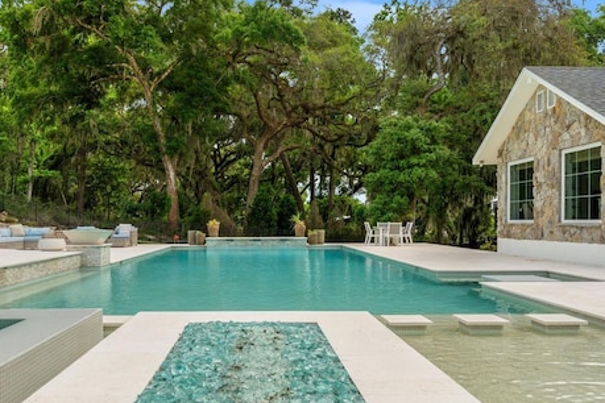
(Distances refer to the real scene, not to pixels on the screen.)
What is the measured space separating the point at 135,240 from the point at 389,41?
11.8 meters

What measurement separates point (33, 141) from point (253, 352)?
23.3 meters

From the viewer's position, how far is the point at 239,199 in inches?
1099

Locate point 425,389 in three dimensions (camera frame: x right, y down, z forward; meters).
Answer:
(0.72, 1.10, 3.21)

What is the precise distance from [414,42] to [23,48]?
1406 cm

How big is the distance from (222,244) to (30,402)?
1750 centimetres

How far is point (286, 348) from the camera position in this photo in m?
4.19

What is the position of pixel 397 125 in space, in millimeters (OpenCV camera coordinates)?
(2940, -2363, 17384)

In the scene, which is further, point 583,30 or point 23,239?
point 583,30

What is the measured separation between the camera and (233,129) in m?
24.6

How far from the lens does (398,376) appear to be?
3.48 m

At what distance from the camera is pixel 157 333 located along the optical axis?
4.62 meters

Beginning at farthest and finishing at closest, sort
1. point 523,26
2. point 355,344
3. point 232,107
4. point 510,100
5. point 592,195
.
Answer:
point 232,107 > point 523,26 > point 510,100 > point 592,195 > point 355,344

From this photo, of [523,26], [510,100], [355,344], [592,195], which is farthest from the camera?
[523,26]

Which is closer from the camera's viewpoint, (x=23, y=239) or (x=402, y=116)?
(x=23, y=239)

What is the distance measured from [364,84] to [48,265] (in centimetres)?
1585

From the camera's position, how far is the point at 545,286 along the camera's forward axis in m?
7.88

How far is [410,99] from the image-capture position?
755 inches

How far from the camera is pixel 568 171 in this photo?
12557 millimetres

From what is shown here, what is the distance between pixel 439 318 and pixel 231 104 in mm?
17924

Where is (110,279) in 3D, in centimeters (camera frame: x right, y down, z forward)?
(-351, 143, 960)

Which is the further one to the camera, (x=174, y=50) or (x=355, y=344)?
(x=174, y=50)

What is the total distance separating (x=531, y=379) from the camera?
388 cm
